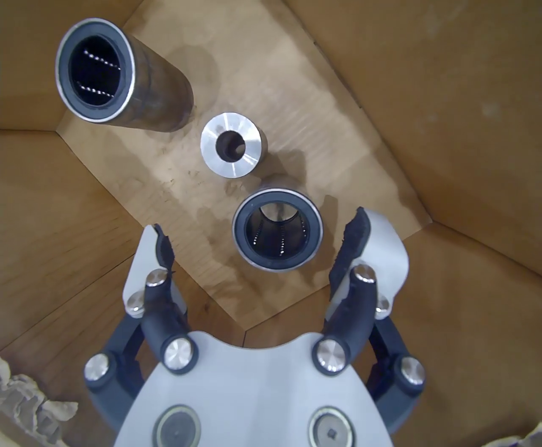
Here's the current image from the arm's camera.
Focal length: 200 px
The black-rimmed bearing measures 49mm across.
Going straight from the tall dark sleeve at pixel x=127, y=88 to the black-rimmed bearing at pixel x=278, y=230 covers 127mm.
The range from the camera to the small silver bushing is 143mm.
